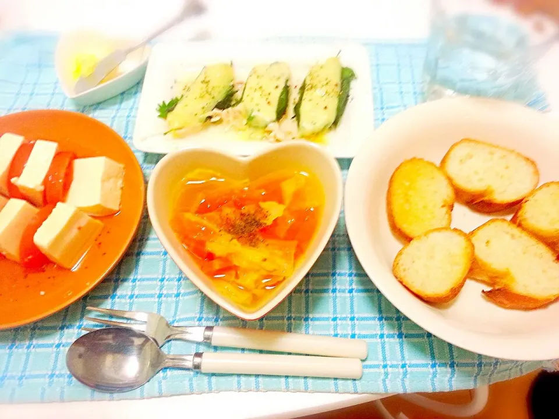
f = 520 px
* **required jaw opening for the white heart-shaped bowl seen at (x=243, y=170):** 4.7 inches.
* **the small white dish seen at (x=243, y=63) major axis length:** 7.7 inches.
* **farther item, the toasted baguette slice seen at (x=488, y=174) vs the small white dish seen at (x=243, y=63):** The small white dish.
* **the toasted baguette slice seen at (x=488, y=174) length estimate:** 2.8 inches.
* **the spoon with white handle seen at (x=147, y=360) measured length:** 7.2 inches.
